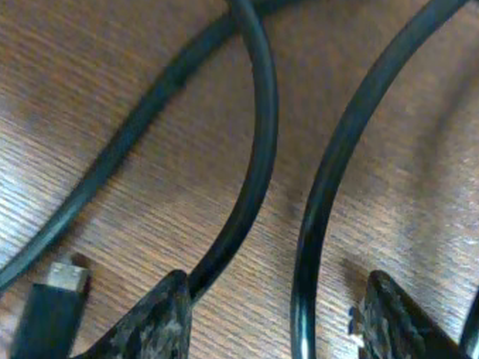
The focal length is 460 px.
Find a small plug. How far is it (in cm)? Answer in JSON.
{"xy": [51, 308], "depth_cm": 13.1}
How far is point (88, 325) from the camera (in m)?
0.137
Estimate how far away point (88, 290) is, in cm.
13.7
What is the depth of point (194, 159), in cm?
13.2
